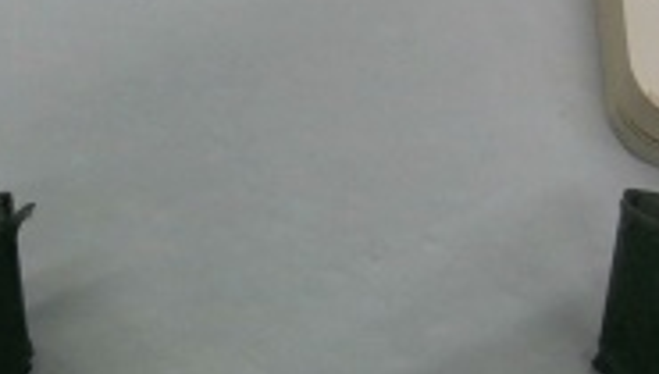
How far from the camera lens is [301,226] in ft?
0.37

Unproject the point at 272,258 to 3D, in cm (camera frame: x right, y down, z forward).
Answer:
(-0.8, 1.0, 11.0)

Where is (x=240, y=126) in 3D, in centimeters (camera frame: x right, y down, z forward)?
(-1.4, -0.9, 11.9)

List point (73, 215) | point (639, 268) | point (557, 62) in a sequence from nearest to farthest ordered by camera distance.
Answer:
point (639, 268) < point (73, 215) < point (557, 62)

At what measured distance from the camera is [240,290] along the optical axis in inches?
4.21

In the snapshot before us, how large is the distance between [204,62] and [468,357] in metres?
0.06

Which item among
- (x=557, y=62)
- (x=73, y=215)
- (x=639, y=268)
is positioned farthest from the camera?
(x=557, y=62)

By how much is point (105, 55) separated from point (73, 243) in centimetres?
3.3

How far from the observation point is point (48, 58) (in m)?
0.12

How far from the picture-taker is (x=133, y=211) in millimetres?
111

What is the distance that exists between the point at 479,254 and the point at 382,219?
0.01m

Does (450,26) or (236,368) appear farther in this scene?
(450,26)

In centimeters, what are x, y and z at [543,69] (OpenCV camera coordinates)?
(3.4, -1.9, 13.0)

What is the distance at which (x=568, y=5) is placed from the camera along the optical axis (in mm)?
137

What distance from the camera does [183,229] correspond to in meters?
0.11

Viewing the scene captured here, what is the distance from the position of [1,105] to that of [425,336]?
0.239 ft

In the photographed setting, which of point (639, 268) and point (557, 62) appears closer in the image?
point (639, 268)

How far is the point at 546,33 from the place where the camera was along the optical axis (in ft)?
0.44

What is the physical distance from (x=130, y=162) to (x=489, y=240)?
5.4cm

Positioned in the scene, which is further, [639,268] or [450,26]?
[450,26]

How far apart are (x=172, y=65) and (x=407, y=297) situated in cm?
5.2

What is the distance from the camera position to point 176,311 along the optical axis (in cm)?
10.5

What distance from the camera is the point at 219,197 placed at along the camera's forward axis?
0.11 m
